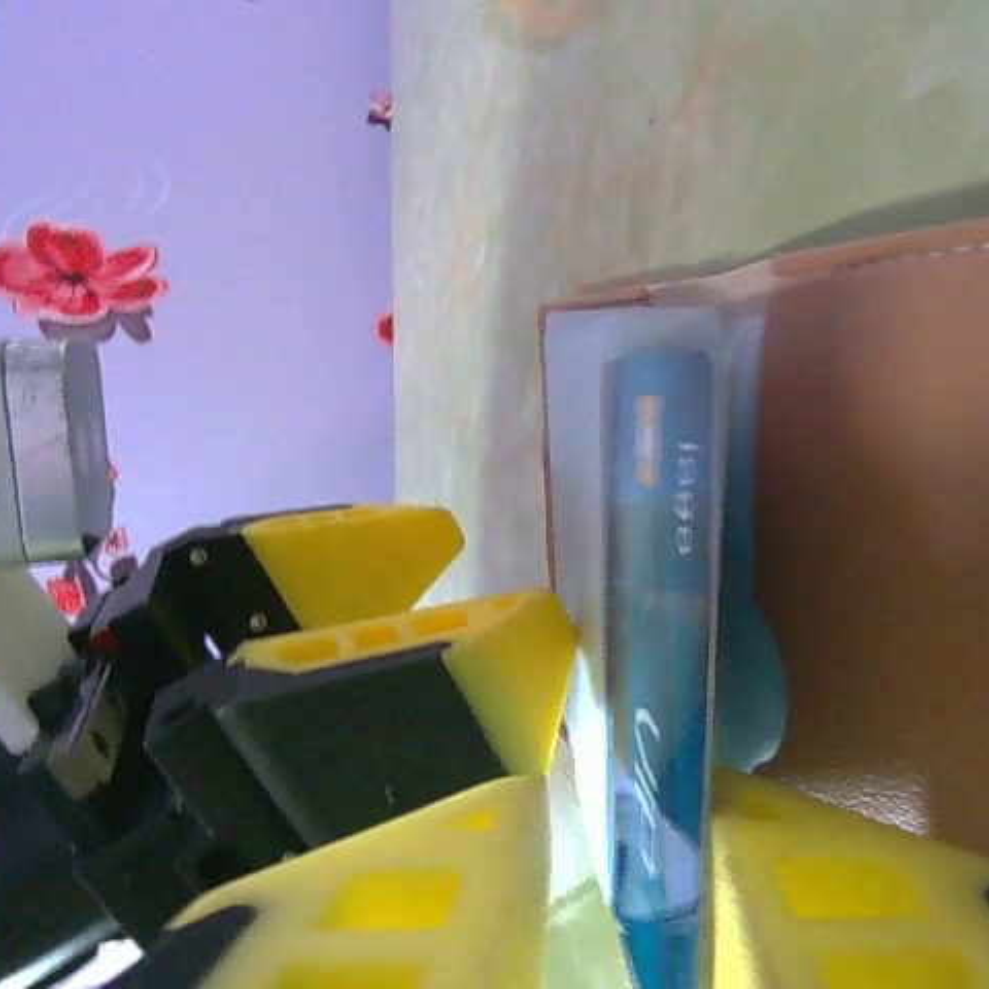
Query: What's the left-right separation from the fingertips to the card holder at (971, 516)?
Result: Estimate: 1.3 inches to the right.
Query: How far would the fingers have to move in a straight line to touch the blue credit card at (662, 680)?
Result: That's about 0.7 inches.
